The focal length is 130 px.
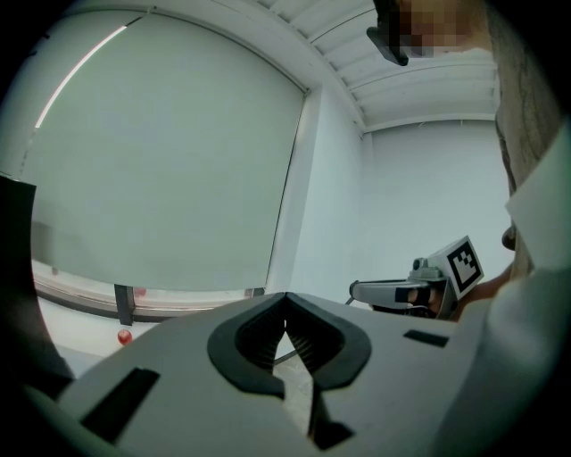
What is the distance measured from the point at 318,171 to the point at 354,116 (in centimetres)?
128.1

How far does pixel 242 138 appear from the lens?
28.99 inches

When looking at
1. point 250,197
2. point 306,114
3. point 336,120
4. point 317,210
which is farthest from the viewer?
point 336,120

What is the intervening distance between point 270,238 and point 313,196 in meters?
0.417

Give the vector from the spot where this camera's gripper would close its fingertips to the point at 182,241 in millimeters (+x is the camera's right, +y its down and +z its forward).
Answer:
(-531, 15, 474)

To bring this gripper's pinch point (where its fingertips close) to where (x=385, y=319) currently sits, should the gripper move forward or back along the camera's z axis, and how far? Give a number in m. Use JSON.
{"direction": "back", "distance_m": 0.057}

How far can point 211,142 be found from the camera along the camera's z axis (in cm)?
62.4

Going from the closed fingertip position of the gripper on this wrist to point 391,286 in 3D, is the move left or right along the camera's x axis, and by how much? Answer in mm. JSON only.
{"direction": "right", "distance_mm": 125}

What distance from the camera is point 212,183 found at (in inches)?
26.11

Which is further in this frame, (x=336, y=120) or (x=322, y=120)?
(x=336, y=120)

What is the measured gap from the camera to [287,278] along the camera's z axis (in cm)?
83.8

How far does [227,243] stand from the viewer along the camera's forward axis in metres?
0.747

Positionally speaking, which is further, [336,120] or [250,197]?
[336,120]

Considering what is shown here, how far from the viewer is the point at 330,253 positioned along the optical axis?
1.086 m

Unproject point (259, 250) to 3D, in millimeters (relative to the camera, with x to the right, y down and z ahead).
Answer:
(-180, 152, 891)

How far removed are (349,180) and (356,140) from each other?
695 mm

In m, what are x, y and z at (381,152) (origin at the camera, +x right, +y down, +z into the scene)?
(1.251, -0.995, 1.417)

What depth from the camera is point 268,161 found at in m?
0.883

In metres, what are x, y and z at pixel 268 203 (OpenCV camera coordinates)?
(-0.117, -0.171, 0.916)

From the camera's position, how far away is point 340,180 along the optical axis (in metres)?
1.135

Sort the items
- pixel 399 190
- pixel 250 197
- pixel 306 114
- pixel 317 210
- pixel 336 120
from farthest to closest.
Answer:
pixel 399 190, pixel 336 120, pixel 306 114, pixel 317 210, pixel 250 197

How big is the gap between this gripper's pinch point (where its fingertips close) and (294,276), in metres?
0.767

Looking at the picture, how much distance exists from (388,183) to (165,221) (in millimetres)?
2039

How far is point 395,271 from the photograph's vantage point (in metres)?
1.161

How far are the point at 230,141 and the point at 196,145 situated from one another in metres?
0.201

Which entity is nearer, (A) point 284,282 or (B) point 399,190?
(A) point 284,282

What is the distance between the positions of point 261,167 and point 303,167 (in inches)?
11.74
